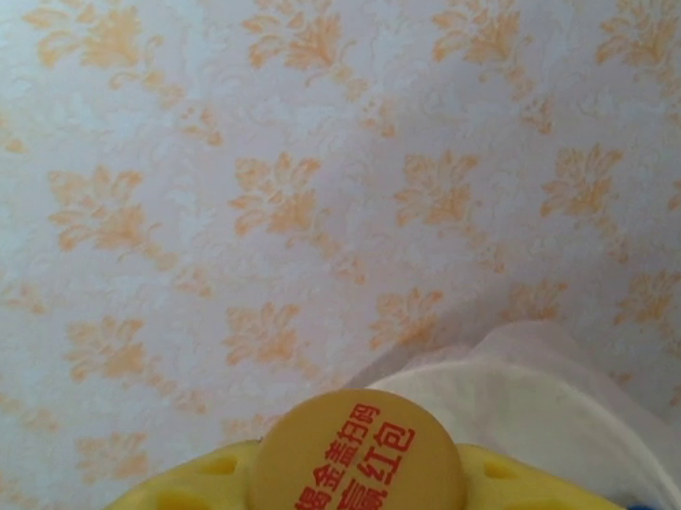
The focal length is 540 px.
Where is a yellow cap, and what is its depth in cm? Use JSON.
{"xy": [358, 490], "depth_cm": 7.1}
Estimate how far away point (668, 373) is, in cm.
44.4
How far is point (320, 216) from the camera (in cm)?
31.0
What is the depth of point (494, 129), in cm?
30.4
